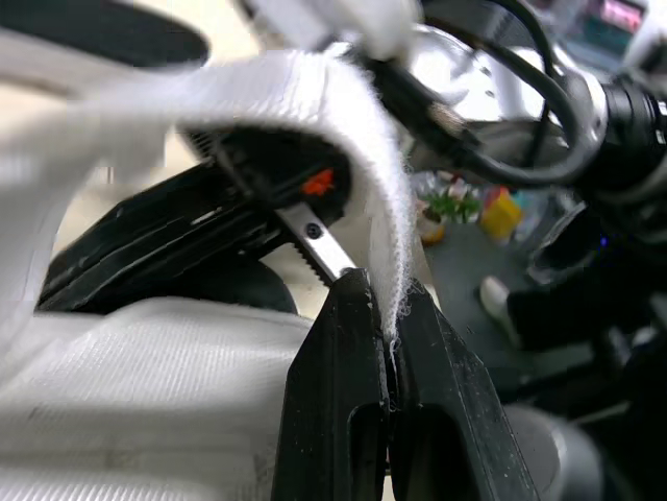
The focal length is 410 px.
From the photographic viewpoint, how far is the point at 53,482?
7.3 cm

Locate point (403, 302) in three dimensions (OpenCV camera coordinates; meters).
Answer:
(0.012, 0.009, 0.072)

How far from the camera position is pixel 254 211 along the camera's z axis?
0.134 m

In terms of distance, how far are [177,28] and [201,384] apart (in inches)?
10.39

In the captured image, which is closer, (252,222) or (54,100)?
(252,222)

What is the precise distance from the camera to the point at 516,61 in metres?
0.158

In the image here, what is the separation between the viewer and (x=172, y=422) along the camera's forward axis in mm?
83

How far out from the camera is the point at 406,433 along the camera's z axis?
0.060 metres

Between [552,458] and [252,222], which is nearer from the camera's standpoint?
[252,222]

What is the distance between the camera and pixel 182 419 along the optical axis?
0.084 meters

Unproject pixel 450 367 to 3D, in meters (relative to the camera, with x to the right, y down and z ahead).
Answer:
(0.018, 0.018, 0.063)

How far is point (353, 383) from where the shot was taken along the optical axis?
0.195 feet

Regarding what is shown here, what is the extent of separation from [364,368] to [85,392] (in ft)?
0.185

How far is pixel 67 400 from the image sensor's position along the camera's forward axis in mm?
77

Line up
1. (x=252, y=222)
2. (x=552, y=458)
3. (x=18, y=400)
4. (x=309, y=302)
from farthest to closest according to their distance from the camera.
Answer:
(x=552, y=458), (x=309, y=302), (x=252, y=222), (x=18, y=400)

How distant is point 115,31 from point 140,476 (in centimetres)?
25.3

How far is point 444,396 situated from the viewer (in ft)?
0.192

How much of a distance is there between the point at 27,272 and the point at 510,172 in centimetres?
10.7

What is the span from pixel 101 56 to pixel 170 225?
0.158 meters

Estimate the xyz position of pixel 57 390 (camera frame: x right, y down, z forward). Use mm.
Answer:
(-53, 26, 77)

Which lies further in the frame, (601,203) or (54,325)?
(601,203)

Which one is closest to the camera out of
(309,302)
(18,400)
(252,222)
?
(18,400)

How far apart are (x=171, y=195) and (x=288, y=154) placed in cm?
3.8
